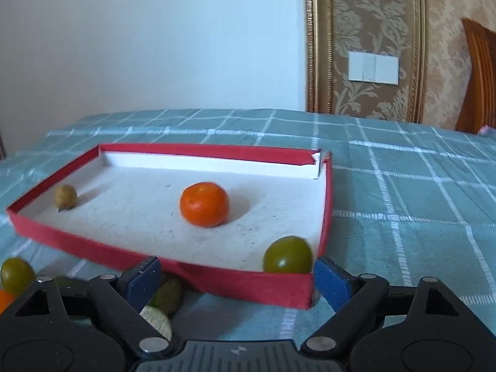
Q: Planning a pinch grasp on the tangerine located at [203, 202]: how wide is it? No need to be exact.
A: 4 cm
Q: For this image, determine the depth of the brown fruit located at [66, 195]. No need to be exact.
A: 28 cm
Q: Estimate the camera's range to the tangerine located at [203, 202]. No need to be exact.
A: 25 cm
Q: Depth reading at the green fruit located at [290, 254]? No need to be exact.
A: 18 cm
